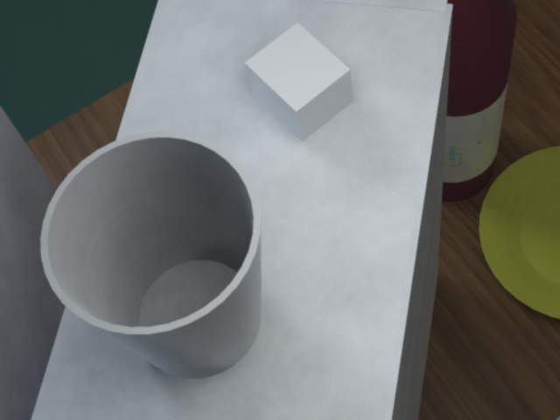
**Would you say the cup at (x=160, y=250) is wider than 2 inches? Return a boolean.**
true

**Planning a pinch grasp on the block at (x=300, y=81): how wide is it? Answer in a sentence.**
The width across the block at (x=300, y=81) works out to 2.0 inches.

